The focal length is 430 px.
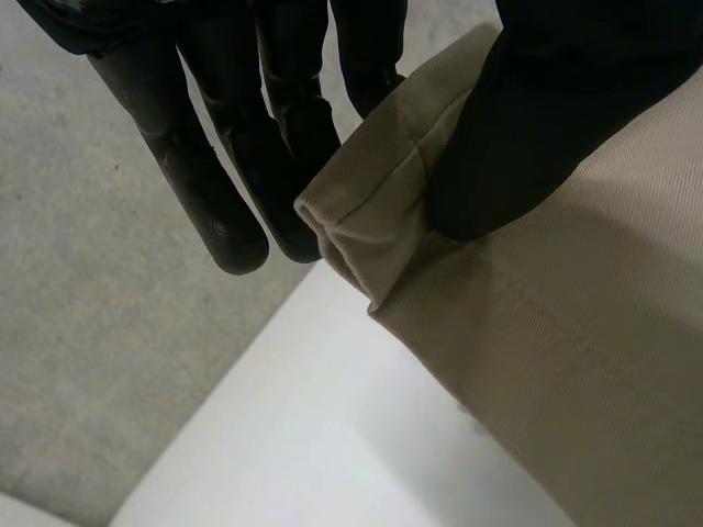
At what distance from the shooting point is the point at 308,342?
55.6cm

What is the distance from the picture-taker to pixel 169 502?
526mm

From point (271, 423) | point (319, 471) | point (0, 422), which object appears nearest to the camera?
point (319, 471)

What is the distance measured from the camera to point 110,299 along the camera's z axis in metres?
0.616

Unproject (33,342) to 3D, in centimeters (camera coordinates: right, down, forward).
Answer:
(-43.5, 10.2, 58.3)

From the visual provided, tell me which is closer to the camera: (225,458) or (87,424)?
(225,458)

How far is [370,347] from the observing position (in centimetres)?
45.6

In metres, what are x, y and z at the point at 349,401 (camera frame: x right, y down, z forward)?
(-0.003, 0.130, 0.417)

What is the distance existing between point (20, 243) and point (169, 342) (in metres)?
0.235

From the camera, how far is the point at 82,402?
2.012 feet

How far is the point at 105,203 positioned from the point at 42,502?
43.1 cm

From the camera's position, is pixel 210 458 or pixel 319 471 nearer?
pixel 319 471

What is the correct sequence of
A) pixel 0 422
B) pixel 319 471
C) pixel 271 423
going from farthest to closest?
pixel 0 422, pixel 271 423, pixel 319 471

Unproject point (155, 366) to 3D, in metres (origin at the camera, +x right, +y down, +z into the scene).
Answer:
(-0.298, 0.150, 0.648)

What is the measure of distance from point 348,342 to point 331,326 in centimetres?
6.0

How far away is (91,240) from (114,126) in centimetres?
16.4

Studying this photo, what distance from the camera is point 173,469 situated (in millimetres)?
589

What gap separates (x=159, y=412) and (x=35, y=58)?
0.518 metres

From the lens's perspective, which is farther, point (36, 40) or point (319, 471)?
point (36, 40)

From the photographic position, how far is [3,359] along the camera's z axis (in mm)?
571

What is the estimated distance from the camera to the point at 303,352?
1.793 feet

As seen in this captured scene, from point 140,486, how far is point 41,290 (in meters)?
0.321

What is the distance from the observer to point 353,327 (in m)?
0.509
